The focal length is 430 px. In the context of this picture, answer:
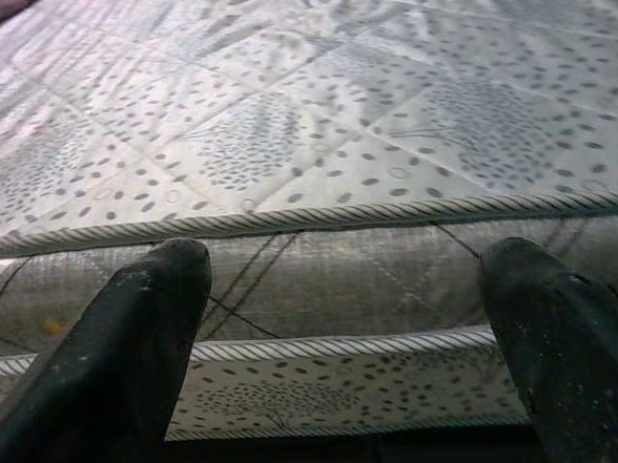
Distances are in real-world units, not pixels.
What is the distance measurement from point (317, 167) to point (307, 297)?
0.246 ft

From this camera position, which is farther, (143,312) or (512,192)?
(512,192)

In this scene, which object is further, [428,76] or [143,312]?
[428,76]

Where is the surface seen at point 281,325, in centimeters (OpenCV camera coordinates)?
(-1.5, 5.0, 22.3)

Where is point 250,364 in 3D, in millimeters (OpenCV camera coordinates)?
(-34, 78, 250)

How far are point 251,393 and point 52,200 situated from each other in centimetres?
17.2

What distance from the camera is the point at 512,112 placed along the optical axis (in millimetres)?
253

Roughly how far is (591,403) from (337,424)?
0.283m

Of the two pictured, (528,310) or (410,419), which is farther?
(410,419)

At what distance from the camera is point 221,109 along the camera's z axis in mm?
305

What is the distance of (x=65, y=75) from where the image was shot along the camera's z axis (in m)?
0.398

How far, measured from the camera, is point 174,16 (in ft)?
1.549

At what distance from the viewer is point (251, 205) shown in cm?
22.8

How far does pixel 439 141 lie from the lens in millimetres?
242

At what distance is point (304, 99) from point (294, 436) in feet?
0.873

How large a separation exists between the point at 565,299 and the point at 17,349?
27.9 centimetres

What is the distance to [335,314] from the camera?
21.7cm

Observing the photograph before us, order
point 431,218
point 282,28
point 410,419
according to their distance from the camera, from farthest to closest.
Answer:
point 282,28 → point 410,419 → point 431,218

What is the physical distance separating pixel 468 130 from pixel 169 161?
18.1 centimetres

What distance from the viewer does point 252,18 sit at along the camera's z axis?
0.429 m

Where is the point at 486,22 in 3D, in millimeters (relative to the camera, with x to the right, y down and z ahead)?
(145, -171, 346)

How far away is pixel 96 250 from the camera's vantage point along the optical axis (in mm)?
226

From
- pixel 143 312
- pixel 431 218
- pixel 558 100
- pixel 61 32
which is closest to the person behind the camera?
pixel 143 312
